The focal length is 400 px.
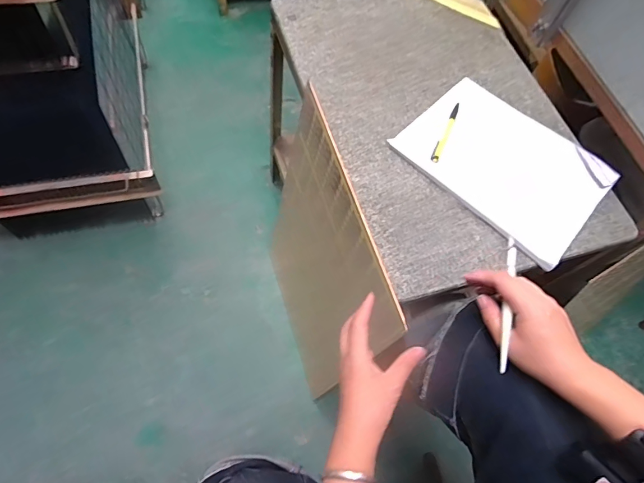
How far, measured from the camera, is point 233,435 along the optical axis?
82.9 cm

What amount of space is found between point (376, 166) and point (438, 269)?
175 mm

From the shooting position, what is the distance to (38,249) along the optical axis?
965mm

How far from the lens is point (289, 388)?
87.6 centimetres

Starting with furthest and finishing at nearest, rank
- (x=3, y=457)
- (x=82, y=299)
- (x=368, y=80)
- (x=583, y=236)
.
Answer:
(x=82, y=299)
(x=3, y=457)
(x=368, y=80)
(x=583, y=236)

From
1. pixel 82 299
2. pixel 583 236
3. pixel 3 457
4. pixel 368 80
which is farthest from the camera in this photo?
pixel 82 299

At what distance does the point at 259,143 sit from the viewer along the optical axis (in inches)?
46.56

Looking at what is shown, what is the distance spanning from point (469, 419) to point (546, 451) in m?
0.087

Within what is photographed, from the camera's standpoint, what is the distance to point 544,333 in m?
0.370

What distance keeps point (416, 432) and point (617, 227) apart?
575mm

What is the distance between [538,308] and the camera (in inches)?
15.02

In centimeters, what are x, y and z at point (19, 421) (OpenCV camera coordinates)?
(-61.7, 36.9, 78.1)

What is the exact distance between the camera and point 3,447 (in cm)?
75.6

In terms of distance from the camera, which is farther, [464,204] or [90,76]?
[90,76]

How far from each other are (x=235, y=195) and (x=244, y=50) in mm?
582

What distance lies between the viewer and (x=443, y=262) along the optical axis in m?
0.522

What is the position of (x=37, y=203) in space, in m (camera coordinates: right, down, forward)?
(-0.605, -0.078, 0.845)

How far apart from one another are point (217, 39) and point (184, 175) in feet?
1.920

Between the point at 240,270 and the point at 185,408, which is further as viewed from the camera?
the point at 240,270

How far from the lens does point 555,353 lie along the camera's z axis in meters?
0.364

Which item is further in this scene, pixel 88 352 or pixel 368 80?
pixel 88 352

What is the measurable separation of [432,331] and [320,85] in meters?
0.410

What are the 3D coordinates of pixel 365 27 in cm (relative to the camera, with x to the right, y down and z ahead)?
(7.5, -36.9, 72.0)
